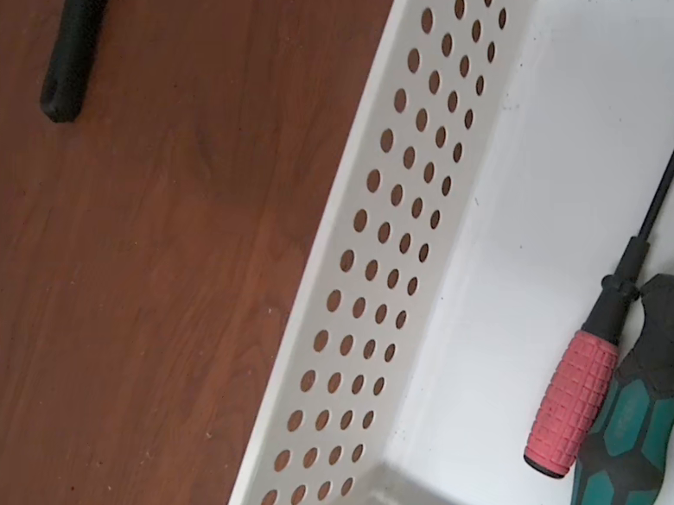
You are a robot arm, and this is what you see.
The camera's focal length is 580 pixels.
Does pixel (99, 74) lie farther from the camera than pixel (263, 206)? Answer: yep
what depth is pixel (500, 435) at
Use mm. Digits only. Answer: 241
Report the depth value at pixel (641, 48). Use mm. Digits only. Answer: 239
Estimate the true distance between pixel (565, 165) and pixel (410, 185). Use mm. Digits only. Answer: 72
What is the distance between the camera and pixel (276, 312)? Use mm. Digits only. Answer: 334
Looking at this photo, what's the depth of pixel (565, 165)? Use mm. Digits only. Answer: 249
What is the depth value of pixel (410, 185)? Use mm. Digits only. Answer: 241
